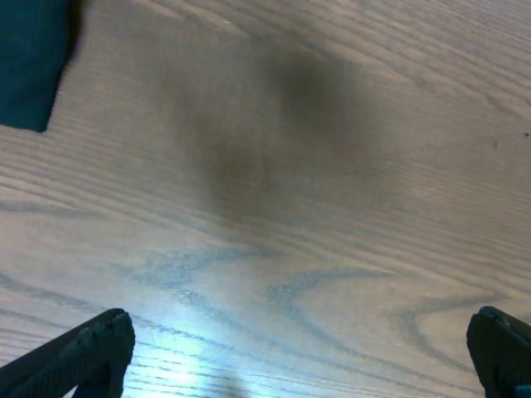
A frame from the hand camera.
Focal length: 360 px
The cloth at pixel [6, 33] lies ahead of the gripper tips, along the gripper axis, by 0.210 metres.
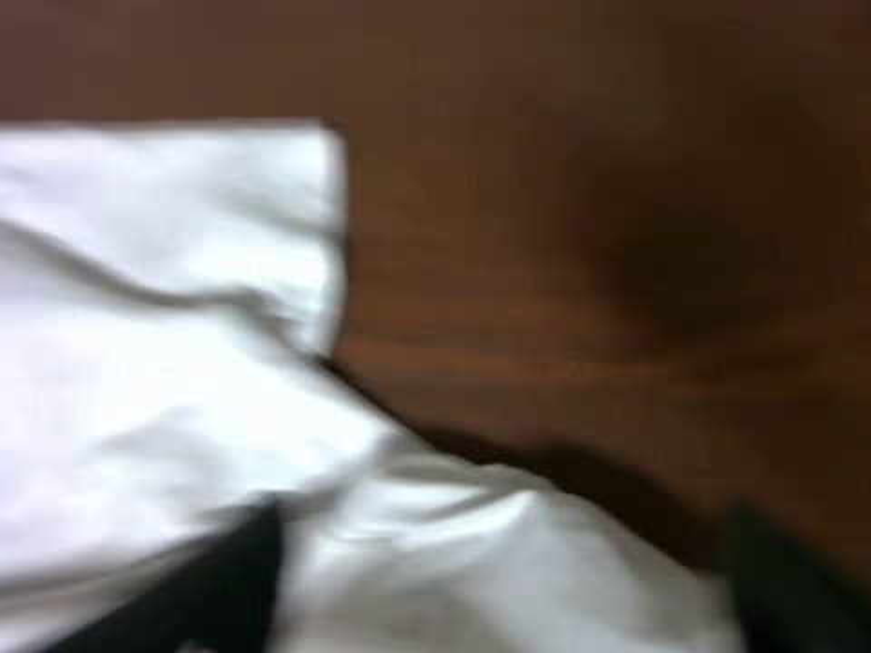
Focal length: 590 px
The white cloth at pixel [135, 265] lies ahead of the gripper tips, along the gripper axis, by 0.192 metres.
